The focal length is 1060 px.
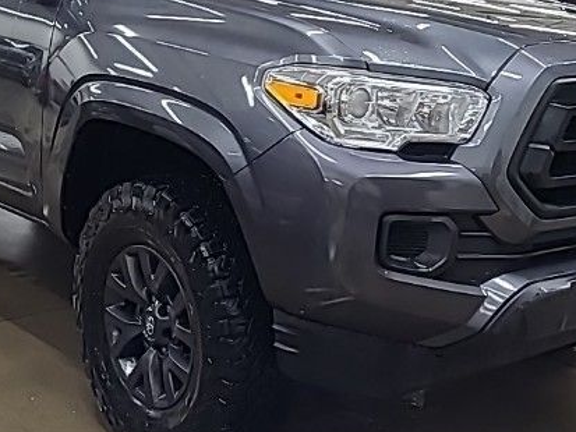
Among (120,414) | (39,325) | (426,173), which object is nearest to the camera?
(426,173)

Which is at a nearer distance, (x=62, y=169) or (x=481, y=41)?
(x=481, y=41)

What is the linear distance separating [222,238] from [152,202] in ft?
0.73

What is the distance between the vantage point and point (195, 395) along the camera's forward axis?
2617 mm

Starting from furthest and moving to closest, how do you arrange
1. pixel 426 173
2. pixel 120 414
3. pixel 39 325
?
pixel 39 325
pixel 120 414
pixel 426 173

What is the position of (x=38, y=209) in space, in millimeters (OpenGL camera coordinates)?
(-749, 19, -3147)

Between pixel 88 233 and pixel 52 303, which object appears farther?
pixel 52 303

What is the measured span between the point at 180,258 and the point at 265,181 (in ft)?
1.15

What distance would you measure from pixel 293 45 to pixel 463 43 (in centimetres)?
39

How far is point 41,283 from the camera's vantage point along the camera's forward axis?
14.1ft

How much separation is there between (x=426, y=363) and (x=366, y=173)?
18.2 inches

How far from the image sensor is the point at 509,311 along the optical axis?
2314mm

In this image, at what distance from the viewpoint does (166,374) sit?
9.14 ft

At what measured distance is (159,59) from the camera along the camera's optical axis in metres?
2.66

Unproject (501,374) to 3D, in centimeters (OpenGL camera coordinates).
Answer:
(72, -53, -363)

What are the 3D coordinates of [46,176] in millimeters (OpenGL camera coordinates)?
(-698, 115, -3035)

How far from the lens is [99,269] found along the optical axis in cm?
288

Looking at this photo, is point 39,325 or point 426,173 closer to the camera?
point 426,173

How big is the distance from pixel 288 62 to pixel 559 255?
0.78 metres

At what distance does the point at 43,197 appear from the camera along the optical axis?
308 centimetres

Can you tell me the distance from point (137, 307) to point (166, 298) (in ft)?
0.47

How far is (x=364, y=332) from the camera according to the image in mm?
2385

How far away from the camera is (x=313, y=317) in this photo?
2.40 meters
